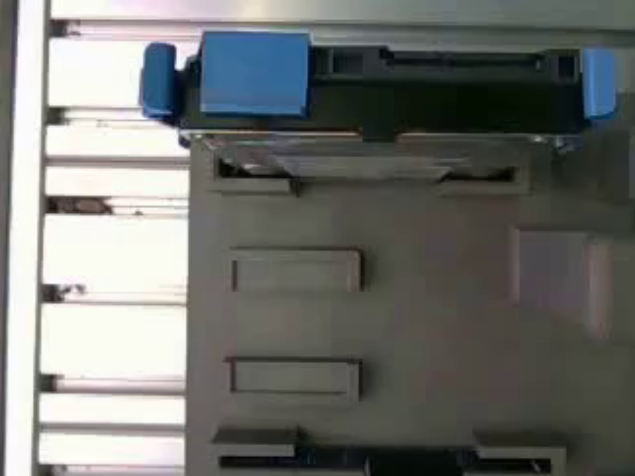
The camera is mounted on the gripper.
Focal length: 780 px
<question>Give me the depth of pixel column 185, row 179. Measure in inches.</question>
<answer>14 in</answer>
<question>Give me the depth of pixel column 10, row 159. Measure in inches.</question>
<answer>14 in</answer>
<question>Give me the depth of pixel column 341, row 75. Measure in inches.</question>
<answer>8 in</answer>
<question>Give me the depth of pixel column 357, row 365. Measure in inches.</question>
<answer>13 in</answer>
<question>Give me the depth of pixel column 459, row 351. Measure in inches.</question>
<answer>13 in</answer>
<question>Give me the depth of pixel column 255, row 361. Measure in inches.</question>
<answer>13 in</answer>
